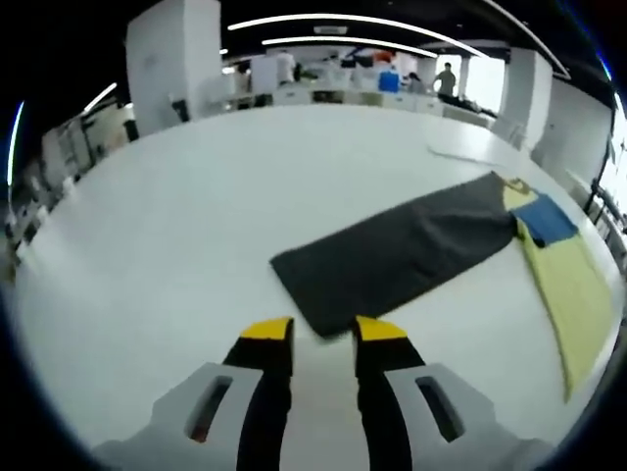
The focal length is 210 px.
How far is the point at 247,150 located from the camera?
1.325 feet

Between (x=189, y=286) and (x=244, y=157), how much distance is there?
293mm

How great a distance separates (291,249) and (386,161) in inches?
10.01

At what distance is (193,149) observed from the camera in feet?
1.51

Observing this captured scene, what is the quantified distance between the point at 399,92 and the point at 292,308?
2516mm

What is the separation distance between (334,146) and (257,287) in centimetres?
33.0

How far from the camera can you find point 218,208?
247mm

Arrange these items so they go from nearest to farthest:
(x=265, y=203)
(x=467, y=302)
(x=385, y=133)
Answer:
1. (x=467, y=302)
2. (x=265, y=203)
3. (x=385, y=133)

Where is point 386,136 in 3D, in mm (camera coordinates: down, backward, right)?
(-240, -464, 161)

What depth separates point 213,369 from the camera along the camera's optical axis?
58 mm

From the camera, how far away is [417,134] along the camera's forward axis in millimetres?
503

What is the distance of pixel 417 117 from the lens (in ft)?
2.39

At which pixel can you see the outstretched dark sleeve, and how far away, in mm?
[392,255], 187 mm

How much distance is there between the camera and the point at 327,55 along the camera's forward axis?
447.7 cm

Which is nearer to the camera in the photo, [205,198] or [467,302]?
[467,302]

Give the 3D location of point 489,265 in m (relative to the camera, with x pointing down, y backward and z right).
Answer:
(0.034, -0.170, 0.181)

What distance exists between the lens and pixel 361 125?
1.796 feet

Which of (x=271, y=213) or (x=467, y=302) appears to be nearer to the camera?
(x=467, y=302)
